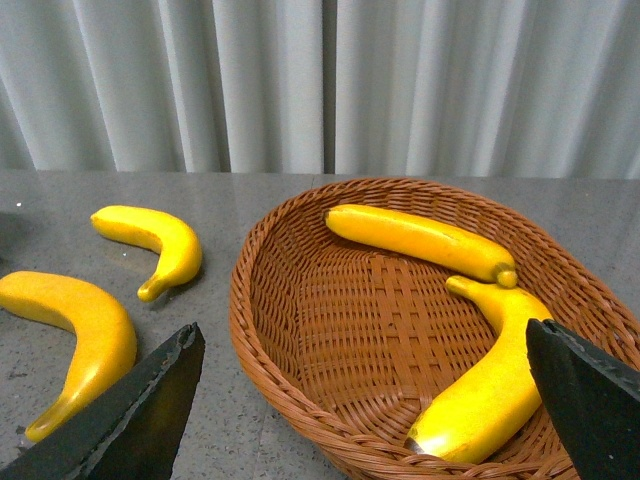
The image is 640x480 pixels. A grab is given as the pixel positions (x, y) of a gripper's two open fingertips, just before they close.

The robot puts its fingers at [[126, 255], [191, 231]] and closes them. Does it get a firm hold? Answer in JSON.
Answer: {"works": true}

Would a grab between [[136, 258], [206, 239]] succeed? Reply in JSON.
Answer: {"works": true}

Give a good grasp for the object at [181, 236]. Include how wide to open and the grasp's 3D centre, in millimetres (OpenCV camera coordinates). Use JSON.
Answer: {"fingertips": [[132, 260], [204, 234]], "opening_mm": 82, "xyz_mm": [-161, 2, 427]}

